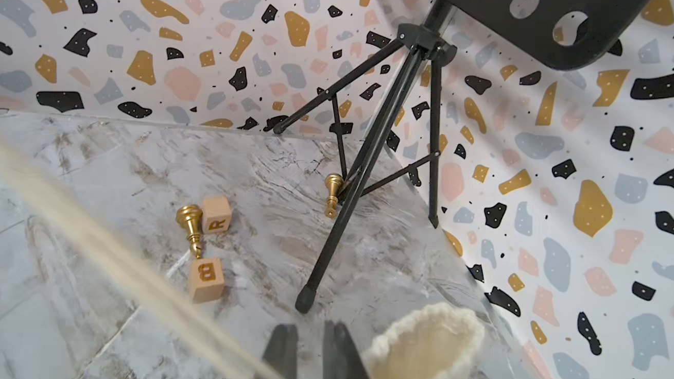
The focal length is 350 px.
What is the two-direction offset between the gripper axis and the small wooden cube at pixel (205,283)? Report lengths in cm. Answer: Move the gripper 10.8 centimeters left and 17.9 centimeters down.
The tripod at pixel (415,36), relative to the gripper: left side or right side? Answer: Right, that's it.
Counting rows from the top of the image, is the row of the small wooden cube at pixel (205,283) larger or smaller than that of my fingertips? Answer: The row number is smaller for the small wooden cube at pixel (205,283).
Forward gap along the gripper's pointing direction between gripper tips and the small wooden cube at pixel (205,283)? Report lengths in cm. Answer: Close to 18.6 centimeters.
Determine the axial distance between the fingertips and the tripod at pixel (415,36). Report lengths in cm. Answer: Something like 35.1 centimeters.
